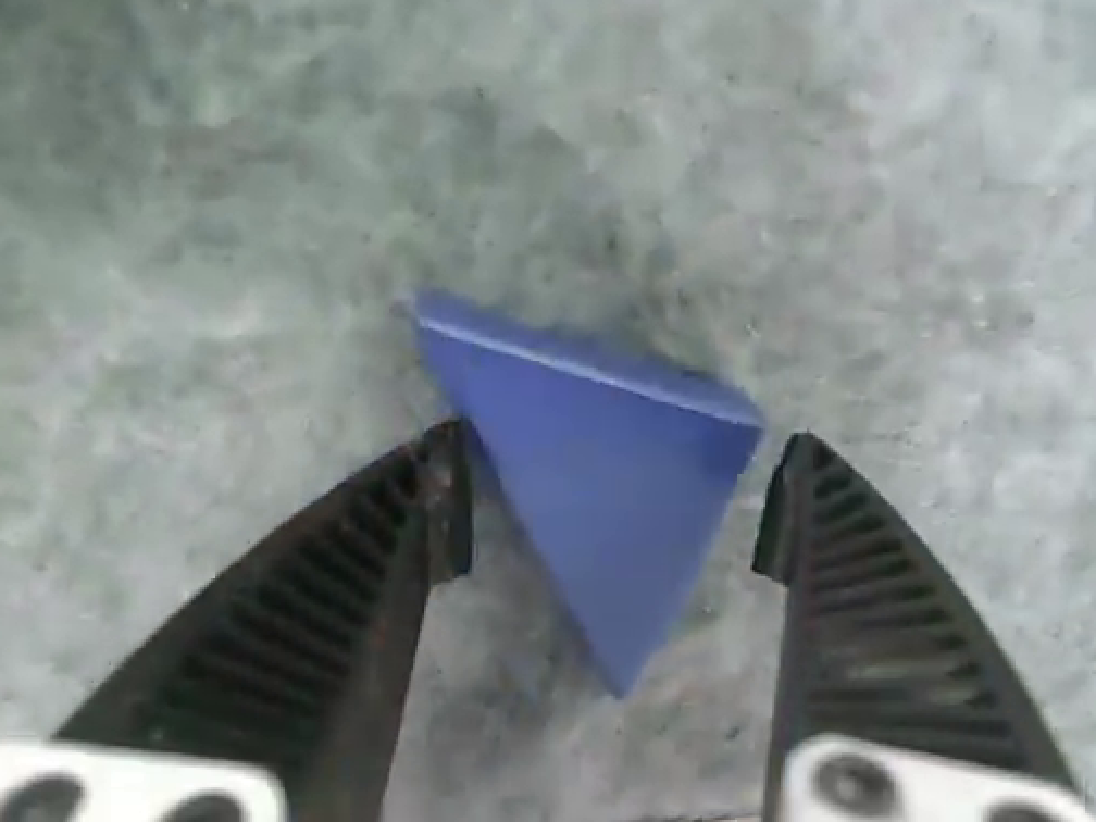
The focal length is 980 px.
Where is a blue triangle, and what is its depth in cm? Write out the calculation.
Pixel: (594, 431)
Edge pixels: (508, 501), (717, 380)
Size in the image = √((717 - 508)² + (501 - 380)²) = 241 px
Real size ≈ 3.2 cm
Distance = focal length × real size / size in the image = 980 × 3.2 / 241 = 13.0 cm
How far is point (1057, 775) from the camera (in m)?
0.08
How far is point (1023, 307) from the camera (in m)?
0.14
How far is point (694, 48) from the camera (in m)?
0.12
